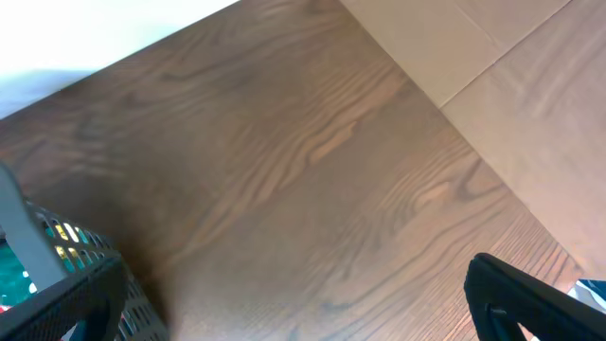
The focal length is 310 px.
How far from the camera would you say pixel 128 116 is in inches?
20.18

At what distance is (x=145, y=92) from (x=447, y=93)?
1.771 ft

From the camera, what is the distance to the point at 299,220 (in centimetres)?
50.5

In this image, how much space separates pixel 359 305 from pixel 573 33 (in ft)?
1.508

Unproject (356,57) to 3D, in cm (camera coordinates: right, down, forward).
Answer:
(11.2, -22.2, 60.9)

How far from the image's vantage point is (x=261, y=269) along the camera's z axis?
1.563ft

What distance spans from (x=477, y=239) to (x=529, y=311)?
1.793ft

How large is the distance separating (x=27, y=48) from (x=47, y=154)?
15.6 centimetres

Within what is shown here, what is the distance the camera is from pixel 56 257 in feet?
0.661

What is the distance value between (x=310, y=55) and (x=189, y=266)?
433mm

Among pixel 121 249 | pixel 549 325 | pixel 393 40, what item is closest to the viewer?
pixel 549 325

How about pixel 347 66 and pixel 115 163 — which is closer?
pixel 115 163

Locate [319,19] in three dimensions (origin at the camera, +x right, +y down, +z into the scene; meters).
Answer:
(0.039, -0.304, 0.622)

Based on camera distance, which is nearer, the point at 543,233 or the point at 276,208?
the point at 276,208

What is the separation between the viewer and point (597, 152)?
1.371ft

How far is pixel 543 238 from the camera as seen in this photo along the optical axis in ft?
1.837

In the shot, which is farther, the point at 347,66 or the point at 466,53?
the point at 347,66

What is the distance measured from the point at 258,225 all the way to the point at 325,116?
22.8 cm

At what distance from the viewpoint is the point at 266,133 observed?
539 millimetres

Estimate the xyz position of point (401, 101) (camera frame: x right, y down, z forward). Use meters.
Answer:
(0.197, -0.131, 0.595)

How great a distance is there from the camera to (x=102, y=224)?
46.1 cm

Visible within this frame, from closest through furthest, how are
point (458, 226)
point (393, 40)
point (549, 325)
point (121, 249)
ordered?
point (549, 325) < point (121, 249) < point (458, 226) < point (393, 40)

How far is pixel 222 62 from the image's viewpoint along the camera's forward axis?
56.4 centimetres
